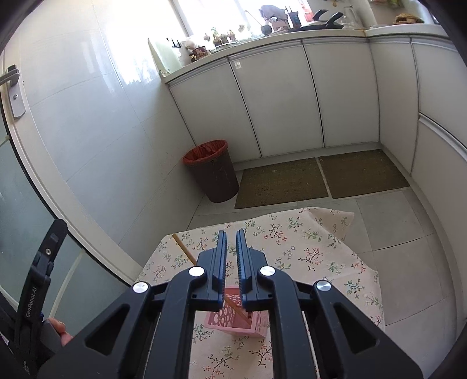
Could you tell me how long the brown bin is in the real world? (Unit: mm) 373 mm.
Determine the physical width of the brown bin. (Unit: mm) 235 mm.
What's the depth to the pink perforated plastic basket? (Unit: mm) 262 mm.
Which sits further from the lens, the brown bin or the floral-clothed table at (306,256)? The brown bin.
